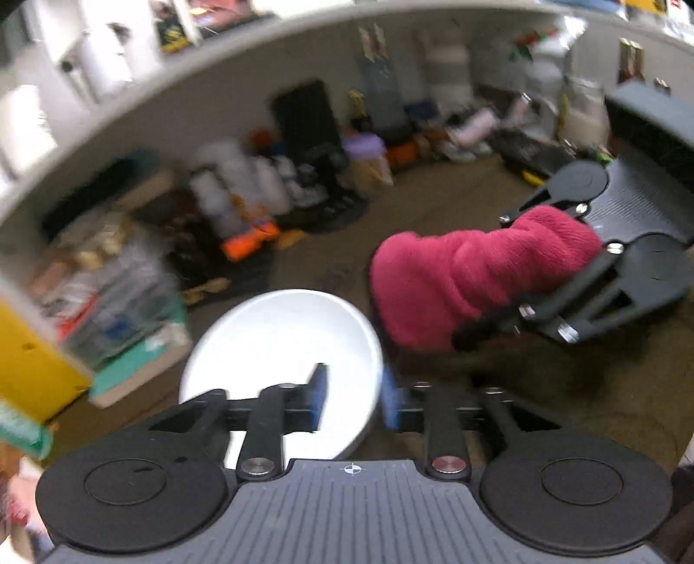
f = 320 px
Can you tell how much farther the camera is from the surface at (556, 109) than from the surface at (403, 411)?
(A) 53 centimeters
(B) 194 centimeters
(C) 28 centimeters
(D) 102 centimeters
C
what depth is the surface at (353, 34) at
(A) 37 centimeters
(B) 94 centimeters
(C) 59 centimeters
A
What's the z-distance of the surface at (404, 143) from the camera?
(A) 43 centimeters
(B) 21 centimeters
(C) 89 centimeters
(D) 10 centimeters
A
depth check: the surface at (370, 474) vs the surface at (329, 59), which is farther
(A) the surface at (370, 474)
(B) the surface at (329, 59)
B
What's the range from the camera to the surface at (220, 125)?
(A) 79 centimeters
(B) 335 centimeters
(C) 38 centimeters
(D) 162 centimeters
C
